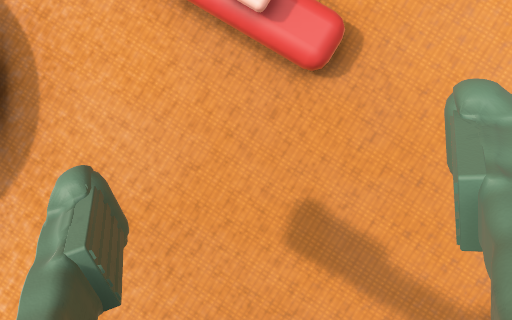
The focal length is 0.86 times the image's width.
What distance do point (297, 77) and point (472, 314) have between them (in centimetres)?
14.4

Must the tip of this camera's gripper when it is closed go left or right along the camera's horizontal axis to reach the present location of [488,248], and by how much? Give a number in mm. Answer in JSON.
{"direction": "right", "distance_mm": 41}

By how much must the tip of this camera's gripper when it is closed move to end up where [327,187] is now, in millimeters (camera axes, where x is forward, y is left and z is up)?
(83, -31, -12)

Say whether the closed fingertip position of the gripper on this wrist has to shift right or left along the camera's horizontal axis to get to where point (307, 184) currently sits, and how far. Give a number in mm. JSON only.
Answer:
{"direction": "right", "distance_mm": 21}

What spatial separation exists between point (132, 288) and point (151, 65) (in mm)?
114

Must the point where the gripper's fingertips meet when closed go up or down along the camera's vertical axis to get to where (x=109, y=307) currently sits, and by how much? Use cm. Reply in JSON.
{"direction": "down", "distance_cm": 3.7}

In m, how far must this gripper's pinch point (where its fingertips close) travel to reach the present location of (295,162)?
0.09

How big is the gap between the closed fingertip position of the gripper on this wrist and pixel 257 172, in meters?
0.09

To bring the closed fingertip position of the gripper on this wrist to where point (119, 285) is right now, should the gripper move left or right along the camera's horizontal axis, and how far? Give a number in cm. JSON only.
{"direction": "left", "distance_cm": 4.1}

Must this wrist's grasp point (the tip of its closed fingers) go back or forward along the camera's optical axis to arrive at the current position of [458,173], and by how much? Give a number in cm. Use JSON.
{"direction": "back", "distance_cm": 4.4}

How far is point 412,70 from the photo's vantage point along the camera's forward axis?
0.710 ft

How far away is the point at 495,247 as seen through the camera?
7.8 centimetres

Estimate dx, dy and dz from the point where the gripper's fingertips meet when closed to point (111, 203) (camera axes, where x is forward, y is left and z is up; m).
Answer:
(0.001, 0.049, -0.012)

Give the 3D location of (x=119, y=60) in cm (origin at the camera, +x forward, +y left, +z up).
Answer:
(22.6, 7.0, 5.1)

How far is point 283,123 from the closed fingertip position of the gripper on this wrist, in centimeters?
8.8

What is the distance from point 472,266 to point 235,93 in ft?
0.47

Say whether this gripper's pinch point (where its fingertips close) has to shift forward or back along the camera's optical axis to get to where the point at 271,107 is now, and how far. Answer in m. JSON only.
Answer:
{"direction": "forward", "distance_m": 0.085}

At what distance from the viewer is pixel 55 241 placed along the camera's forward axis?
113 mm

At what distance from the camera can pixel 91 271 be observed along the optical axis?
0.11m

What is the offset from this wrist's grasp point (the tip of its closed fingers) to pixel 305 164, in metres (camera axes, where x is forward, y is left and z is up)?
(0.084, -0.020, -0.001)
